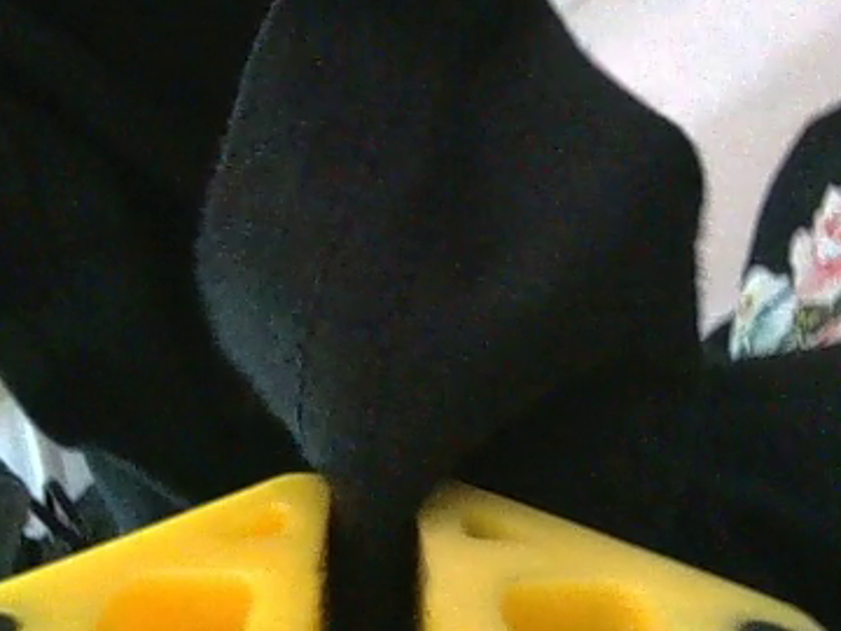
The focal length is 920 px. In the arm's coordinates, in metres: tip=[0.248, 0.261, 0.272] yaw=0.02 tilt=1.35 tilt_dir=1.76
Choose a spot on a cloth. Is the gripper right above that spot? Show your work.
Cloth: pixel (414, 169)
Spot straight below the gripper: (375, 519)
Offset right in the picture ≈ 0.022 m
Offset up in the picture ≈ 0.018 m
Picture right, in the arm's axes = (cos(yaw), sin(yaw)) = (cos(0.02), sin(0.02)) = (1.000, 0.020)
Picture up, in the arm's axes = (-sin(yaw), cos(yaw)) = (-0.020, 1.000)
Move = offset right × picture right + offset up × picture up = 0.022 × (1.000, 0.020) + 0.018 × (-0.020, 1.000) = (0.022, 0.018) m
Target = tip + move = (0.248, 0.261) + (0.022, 0.018) = (0.270, 0.279) m
Length of the move = √(0.022² + 0.018²) = 0.028 m
Lined up (within 0.02 m)? 0.028 ≥ 0.02, so no
